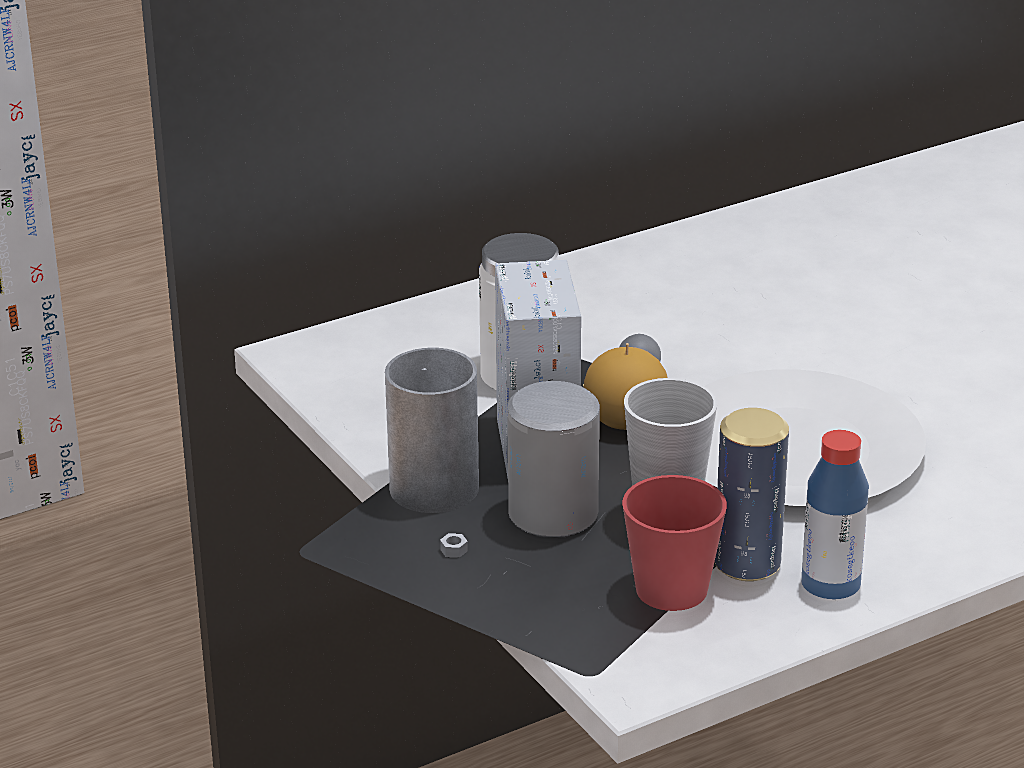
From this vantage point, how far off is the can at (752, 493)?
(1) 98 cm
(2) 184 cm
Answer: (2) 184 cm
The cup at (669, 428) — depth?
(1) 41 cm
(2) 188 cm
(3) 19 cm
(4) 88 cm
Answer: (2) 188 cm
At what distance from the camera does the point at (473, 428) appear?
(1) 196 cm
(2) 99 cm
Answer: (1) 196 cm
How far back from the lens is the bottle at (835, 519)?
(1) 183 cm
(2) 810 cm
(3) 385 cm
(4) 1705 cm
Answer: (1) 183 cm
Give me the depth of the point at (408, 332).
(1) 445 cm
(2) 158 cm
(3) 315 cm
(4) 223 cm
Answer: (4) 223 cm
